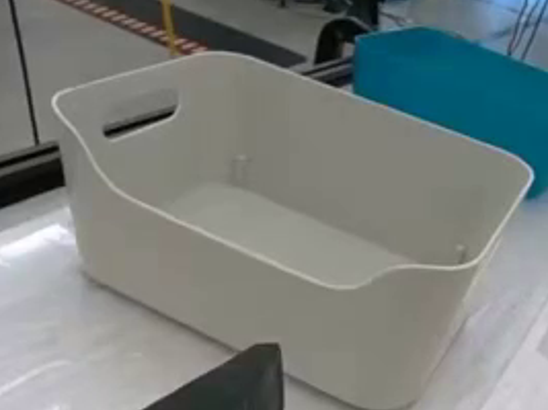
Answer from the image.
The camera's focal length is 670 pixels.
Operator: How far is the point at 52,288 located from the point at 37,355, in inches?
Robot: 1.8 inches.
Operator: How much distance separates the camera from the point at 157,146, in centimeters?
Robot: 37.5 centimeters.
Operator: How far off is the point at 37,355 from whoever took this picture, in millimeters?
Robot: 287 millimeters.
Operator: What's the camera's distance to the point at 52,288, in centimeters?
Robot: 32.7 centimeters.
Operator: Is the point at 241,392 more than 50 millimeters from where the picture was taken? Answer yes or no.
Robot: Yes.
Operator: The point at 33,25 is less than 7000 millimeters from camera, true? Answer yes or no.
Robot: Yes.
